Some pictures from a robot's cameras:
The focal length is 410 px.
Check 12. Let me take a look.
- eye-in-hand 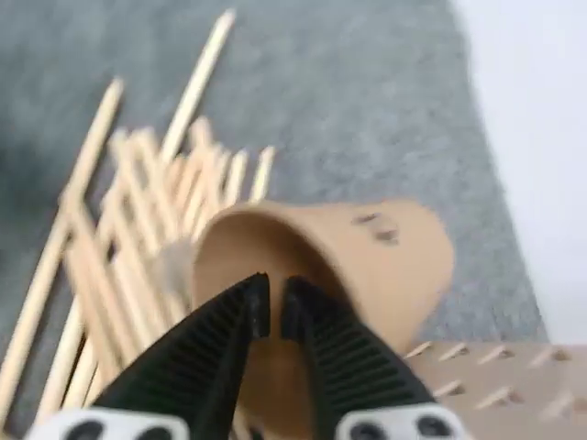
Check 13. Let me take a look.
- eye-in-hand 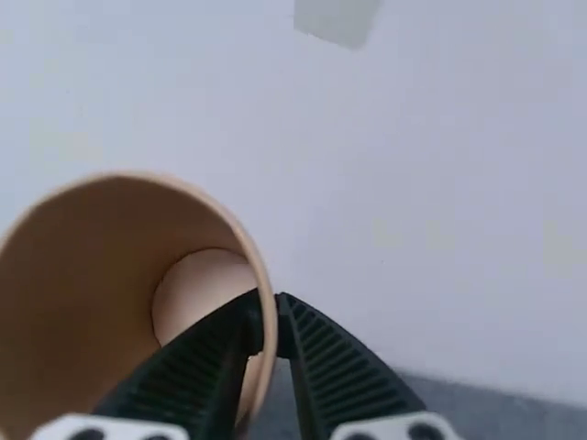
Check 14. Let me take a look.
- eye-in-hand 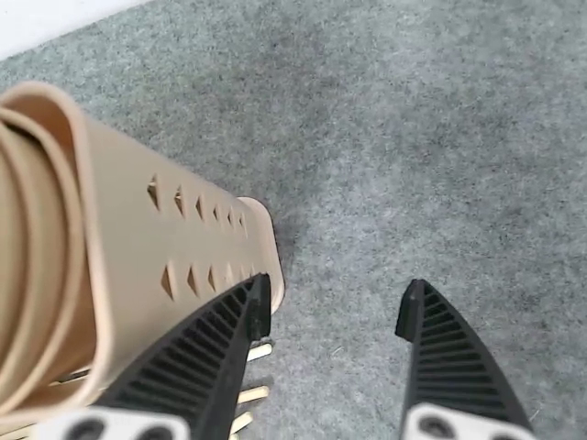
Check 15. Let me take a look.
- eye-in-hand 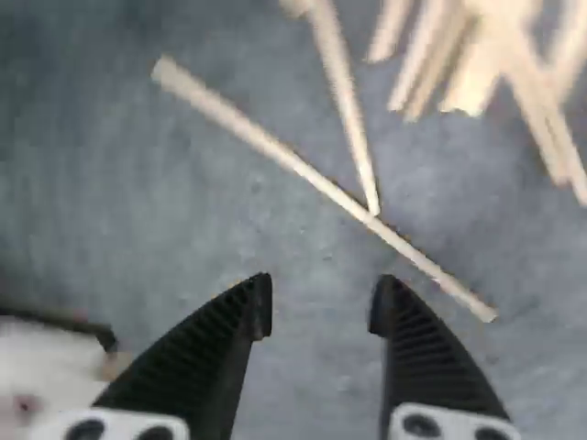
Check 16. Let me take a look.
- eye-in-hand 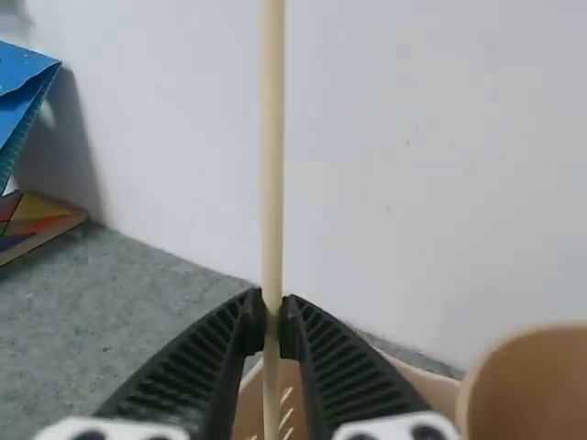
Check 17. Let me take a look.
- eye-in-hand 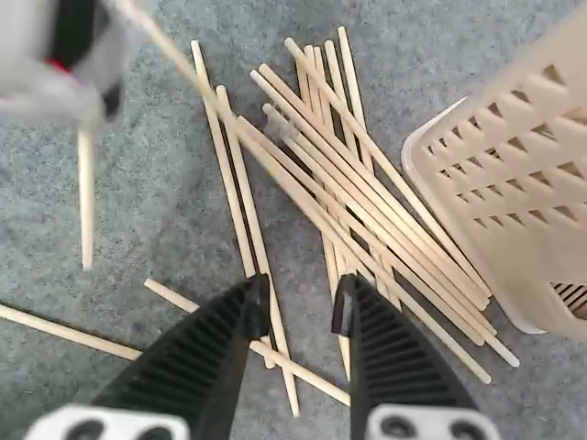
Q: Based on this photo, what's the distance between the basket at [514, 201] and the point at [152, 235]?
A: Somewhere around 18.8 cm.
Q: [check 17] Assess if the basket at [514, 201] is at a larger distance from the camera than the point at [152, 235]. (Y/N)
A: N
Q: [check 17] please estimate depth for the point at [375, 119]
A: Approximately 25.7 cm.
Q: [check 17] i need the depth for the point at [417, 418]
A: It's 7.4 cm away.
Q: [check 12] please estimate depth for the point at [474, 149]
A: 28.9 cm from the camera.
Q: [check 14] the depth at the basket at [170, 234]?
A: Depth: 12.5 cm.
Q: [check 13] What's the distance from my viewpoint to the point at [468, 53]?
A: Roughly 28.2 cm.
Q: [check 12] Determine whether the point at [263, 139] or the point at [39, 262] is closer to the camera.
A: Pretty sure it's the point at [39, 262].
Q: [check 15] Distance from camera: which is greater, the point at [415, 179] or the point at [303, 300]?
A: It's the point at [303, 300].
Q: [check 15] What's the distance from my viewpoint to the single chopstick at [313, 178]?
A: 18.0 cm or so.
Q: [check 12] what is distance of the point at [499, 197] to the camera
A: The camera is 29.5 cm from the point at [499, 197].
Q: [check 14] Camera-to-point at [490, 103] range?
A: 22.8 cm.
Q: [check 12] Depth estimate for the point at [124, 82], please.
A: 16.1 cm or so.
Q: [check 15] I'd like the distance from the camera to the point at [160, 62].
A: Maybe 16.0 cm.
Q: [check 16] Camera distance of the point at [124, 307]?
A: Its depth is about 38.6 cm.
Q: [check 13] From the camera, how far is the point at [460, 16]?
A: Estimated at 28.4 cm.
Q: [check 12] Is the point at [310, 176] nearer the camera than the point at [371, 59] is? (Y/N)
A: Y
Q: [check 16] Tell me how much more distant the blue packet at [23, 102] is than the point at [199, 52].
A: By about 5.5 cm.
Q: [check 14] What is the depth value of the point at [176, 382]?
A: About 8.5 cm.
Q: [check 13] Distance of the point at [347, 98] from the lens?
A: It's roughly 28.2 cm from the lens.
